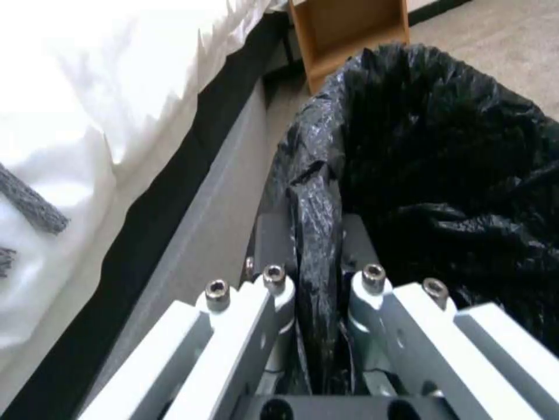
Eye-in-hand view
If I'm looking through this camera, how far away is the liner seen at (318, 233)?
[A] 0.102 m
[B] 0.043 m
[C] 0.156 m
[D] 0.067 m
A
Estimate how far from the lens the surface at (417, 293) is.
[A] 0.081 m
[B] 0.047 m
A
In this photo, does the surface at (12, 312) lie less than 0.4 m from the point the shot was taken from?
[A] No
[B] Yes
B
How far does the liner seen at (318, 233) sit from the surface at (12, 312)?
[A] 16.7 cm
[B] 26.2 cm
B
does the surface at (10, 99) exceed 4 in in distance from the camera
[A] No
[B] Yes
B
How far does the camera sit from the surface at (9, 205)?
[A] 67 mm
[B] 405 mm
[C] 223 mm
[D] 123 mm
C
